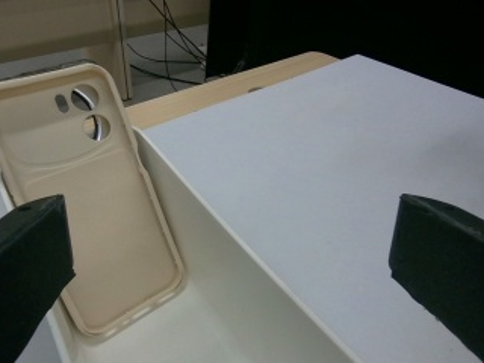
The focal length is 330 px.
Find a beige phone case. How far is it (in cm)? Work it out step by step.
Location: (52, 111)
Edge pixels: (37, 75), (129, 318)
Apparent size = √((129 - 37)² + (318 - 75)²) = 260 px
Real size ≈ 17.2 cm
Depth = focal length × real size / apparent size = 330 × 17.2 / 260 = 21.8 cm
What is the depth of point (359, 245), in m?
0.29
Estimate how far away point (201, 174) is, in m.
0.36
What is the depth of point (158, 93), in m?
1.87
